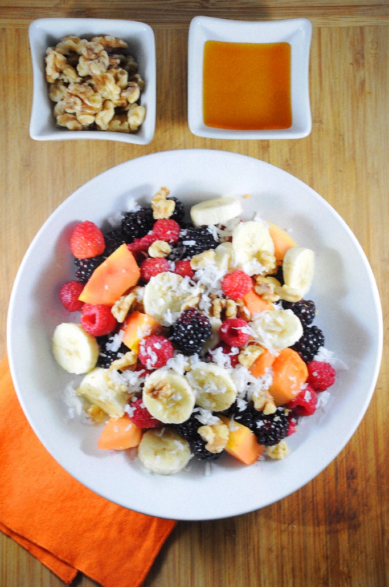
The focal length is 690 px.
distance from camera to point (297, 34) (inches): 18
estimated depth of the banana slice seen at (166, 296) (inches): 17
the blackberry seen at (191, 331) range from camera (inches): 16
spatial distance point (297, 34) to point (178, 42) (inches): 3
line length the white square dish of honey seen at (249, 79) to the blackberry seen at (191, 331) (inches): 7
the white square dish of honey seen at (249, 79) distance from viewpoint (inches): 18
